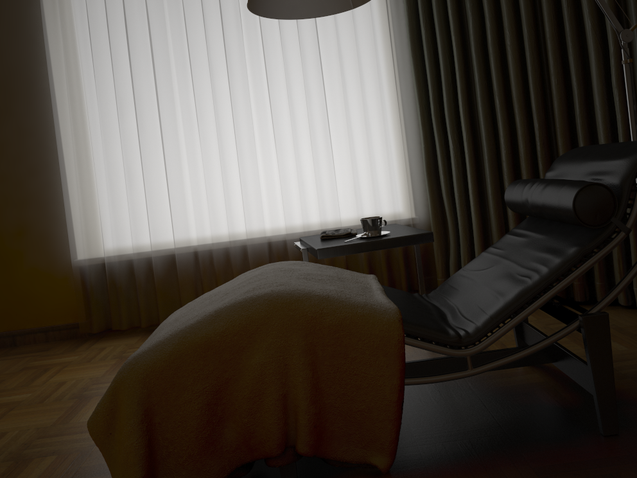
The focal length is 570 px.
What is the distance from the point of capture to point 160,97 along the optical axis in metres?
3.28

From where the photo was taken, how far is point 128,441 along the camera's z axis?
157 cm

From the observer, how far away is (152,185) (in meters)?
3.35

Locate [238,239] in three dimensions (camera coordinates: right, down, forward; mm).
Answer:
(-478, 0, 3410)

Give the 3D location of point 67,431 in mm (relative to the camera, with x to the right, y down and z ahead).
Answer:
(-915, 696, 2145)

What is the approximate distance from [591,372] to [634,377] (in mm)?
496

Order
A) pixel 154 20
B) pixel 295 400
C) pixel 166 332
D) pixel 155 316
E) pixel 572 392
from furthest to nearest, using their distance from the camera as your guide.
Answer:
1. pixel 155 316
2. pixel 154 20
3. pixel 572 392
4. pixel 166 332
5. pixel 295 400

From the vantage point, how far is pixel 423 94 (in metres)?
3.21

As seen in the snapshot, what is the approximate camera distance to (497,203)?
9.78 feet

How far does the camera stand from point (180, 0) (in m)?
3.24

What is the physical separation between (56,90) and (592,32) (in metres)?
2.91

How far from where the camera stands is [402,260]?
3408 mm

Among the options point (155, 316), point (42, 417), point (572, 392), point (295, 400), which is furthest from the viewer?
point (155, 316)

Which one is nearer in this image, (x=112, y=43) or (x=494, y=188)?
(x=494, y=188)

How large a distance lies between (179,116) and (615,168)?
2.46m

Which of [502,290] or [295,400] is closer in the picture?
[295,400]

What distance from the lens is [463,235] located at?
315 cm

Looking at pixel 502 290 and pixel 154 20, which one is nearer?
pixel 502 290

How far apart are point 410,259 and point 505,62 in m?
1.26

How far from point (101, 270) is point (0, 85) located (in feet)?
4.16

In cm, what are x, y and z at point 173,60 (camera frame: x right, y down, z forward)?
(-87, -106, 330)

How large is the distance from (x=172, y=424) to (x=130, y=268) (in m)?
2.00

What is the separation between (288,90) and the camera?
10.8ft
